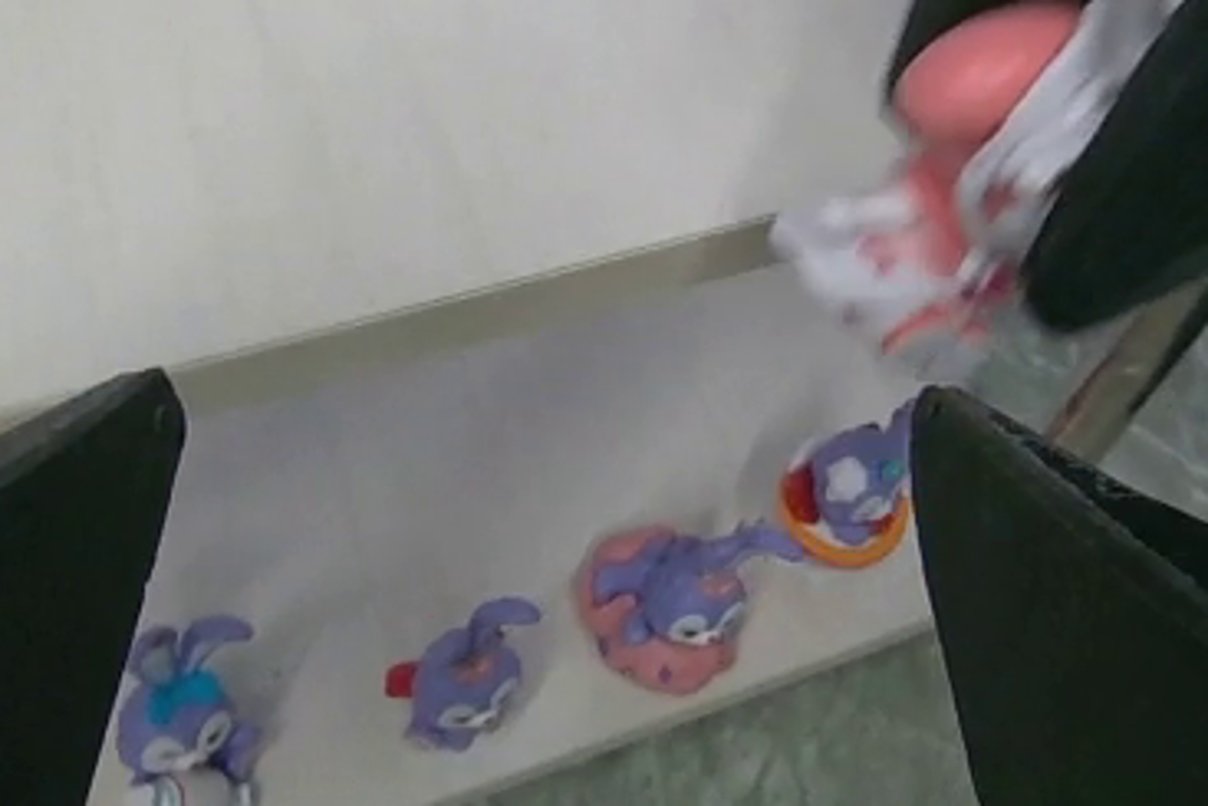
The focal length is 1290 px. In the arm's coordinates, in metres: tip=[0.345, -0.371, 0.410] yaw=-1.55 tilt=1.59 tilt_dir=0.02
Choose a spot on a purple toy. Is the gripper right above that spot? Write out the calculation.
Purple toy: at (185, 735)
Spot straight below the gripper: (525, 585)
Offset right in the image ~ -0.099 m
Offset up in the image ~ 0.060 m (as if seen from straight overhead; perspective puts the point's pixel below the landing spot)
Image right, in the arm's axes = (cos(yaw), sin(yaw)) = (cos(-1.55), sin(-1.55)) = (0.021, -1.000)
Image up, in the arm's axes = (-sin(yaw), cos(yaw)) = (1.000, 0.021)
Move = offset right * image right + offset up * image up = -0.099 * (0.021, -1.000) + 0.060 * (1.000, 0.021) = (0.058, 0.100) m
Goal = tip + move = (0.345, -0.371) + (0.058, 0.100) = (0.403, -0.271) m
Length of the move = sqrt(0.058**2 + 0.100**2) = 0.116 m
Lined up (within 0.02 m)? 0.116 >= 0.02, so no
